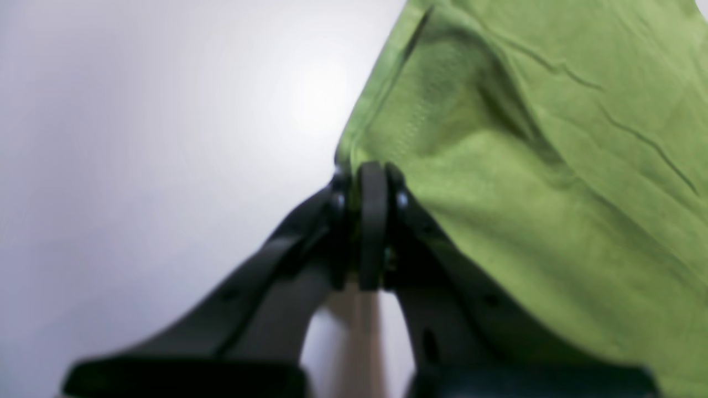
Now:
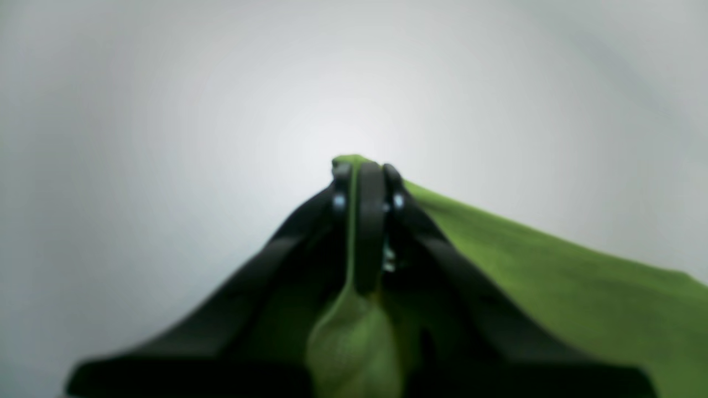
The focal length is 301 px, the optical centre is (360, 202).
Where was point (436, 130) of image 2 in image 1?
out of view
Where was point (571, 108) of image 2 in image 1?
out of view
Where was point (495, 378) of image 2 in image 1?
on the gripper
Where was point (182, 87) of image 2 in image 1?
out of view
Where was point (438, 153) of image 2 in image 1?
out of view
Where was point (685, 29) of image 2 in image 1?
out of view
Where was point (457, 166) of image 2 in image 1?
out of view
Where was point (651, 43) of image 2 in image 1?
out of view
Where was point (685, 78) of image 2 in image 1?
out of view
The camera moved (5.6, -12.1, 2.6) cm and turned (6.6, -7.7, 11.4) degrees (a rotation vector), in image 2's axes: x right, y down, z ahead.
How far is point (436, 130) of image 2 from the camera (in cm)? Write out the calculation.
Match in image 1: out of view, so can't triangulate
Depth: about 15.2 cm
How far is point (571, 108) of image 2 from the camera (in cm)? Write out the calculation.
Match in image 1: out of view, so can't triangulate
Depth: about 15.6 cm
